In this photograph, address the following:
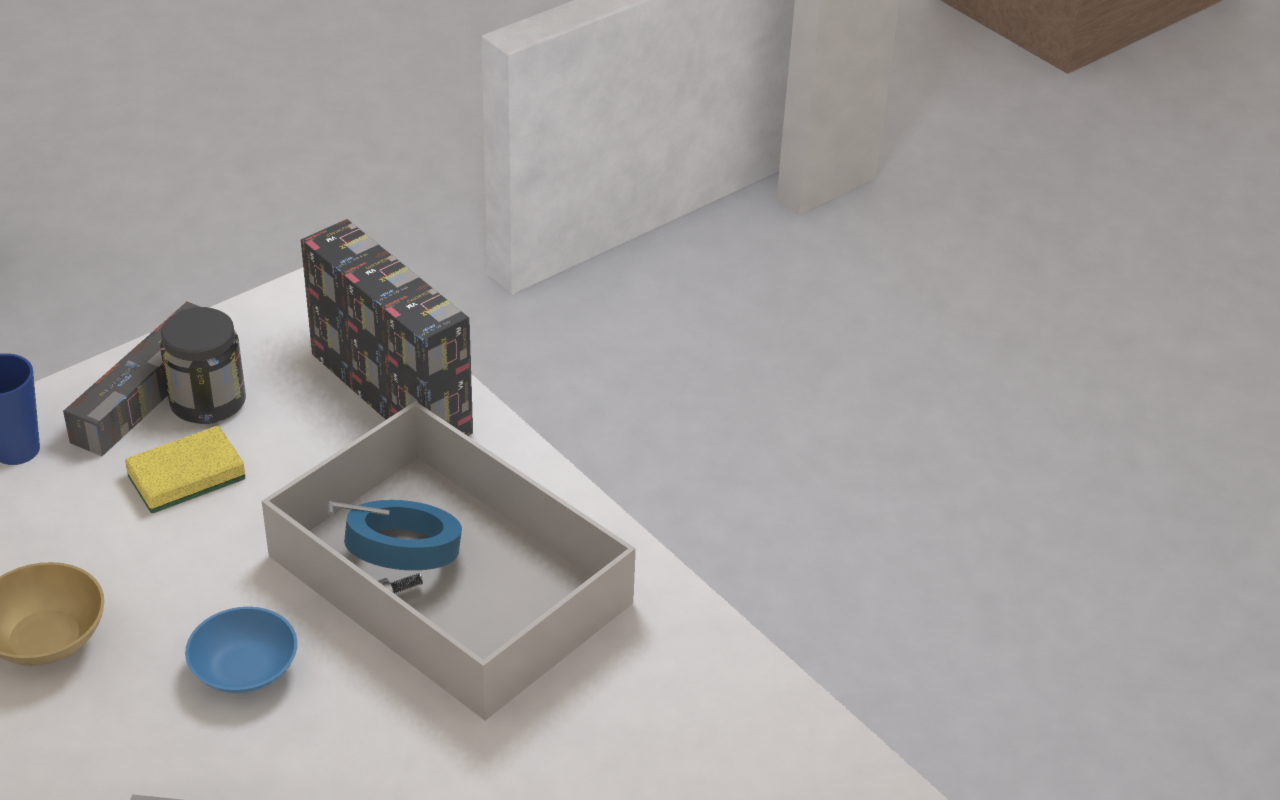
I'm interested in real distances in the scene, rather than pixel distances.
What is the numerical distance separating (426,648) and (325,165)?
5.992 ft

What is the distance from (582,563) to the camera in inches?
76.87

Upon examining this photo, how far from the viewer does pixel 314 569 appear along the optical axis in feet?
6.26

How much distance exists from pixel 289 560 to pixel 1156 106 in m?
2.32

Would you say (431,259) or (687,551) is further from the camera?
(431,259)

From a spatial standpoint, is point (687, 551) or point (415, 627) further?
point (687, 551)

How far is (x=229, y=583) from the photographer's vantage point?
1.94m

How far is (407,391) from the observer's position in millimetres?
2048

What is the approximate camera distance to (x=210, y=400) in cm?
207.9

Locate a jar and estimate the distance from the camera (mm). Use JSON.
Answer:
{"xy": [202, 365], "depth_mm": 2048}

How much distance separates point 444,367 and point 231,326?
23.3cm

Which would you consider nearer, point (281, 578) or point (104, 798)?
point (104, 798)

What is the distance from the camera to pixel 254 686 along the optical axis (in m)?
1.80

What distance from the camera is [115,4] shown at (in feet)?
12.75

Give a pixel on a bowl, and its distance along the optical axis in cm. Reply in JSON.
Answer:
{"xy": [241, 649], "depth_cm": 186.9}

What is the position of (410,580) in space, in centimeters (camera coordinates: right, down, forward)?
(-21.9, 17.2, 192.1)

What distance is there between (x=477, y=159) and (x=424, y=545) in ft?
5.68

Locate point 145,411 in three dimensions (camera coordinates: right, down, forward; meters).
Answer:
(-0.518, 0.012, 2.107)

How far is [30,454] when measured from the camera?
2.05m
